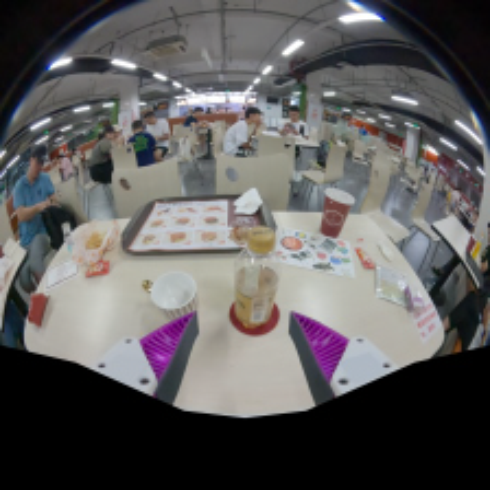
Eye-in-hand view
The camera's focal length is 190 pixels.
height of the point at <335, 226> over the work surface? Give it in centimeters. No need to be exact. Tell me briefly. Measured up from the work surface, the point at <335, 226> is at 4 centimetres.
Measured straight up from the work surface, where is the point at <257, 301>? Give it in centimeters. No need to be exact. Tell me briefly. The point at <257, 301> is 10 centimetres above the work surface.
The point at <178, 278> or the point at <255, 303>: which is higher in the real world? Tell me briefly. The one that's higher is the point at <255, 303>.
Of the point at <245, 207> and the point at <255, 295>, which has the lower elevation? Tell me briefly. The one that's lower is the point at <245, 207>.
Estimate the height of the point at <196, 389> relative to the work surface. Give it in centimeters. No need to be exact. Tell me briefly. The point at <196, 389> is 0 centimetres above the work surface.
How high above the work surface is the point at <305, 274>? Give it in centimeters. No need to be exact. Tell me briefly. Measured up from the work surface, the point at <305, 274> is at 0 centimetres.
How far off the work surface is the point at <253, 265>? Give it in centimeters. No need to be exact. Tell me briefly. Measured up from the work surface, the point at <253, 265> is at 15 centimetres.
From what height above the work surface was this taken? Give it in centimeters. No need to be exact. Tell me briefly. The lens's height over the work surface is 30 centimetres.
